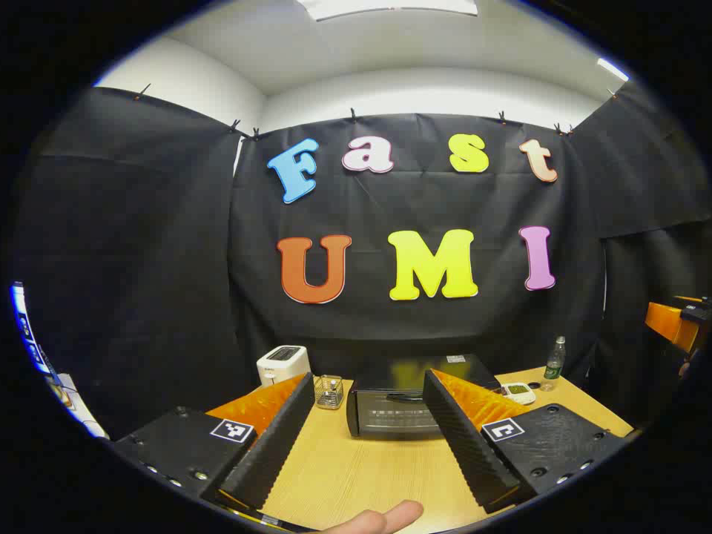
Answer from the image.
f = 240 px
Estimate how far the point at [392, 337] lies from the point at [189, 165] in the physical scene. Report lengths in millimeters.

1151 millimeters.

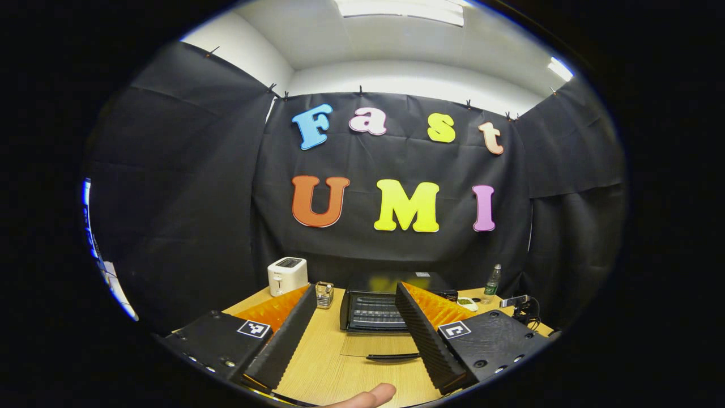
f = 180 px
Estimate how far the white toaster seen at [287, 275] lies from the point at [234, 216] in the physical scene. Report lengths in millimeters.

468 millimeters.

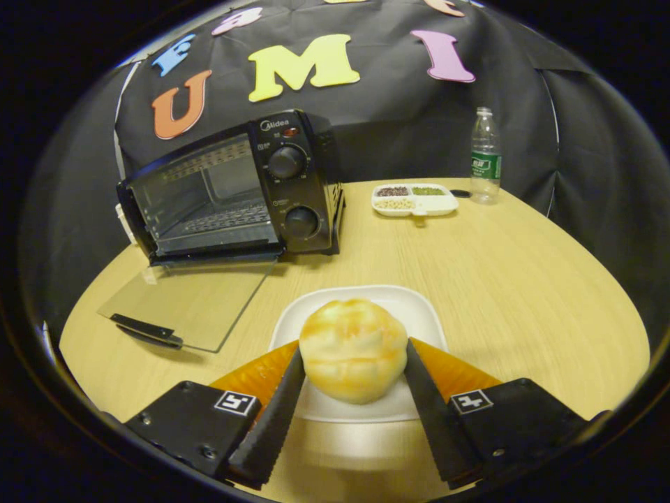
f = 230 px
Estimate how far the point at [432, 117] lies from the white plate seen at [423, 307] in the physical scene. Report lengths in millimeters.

627 millimeters.

